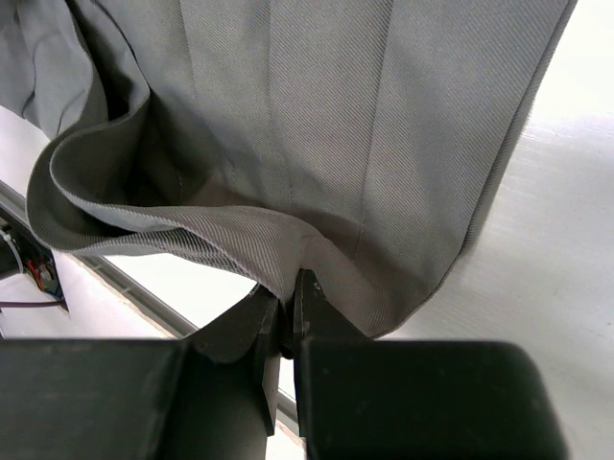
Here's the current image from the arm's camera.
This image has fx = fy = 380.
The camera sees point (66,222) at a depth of 17 centimeters.
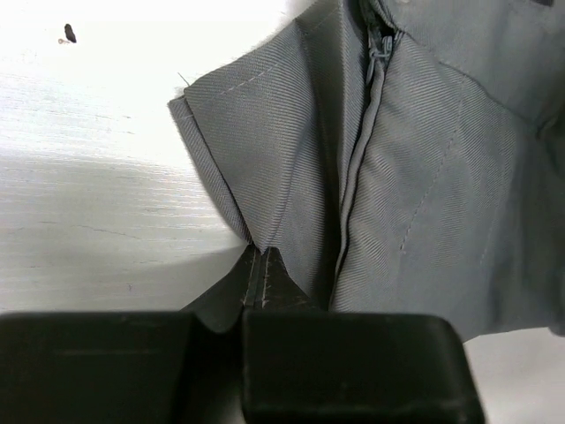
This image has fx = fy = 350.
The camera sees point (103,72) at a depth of 11 centimeters.
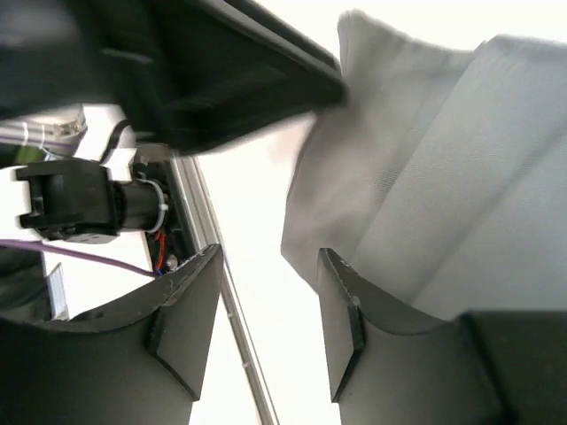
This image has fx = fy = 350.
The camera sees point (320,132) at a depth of 25 centimeters.
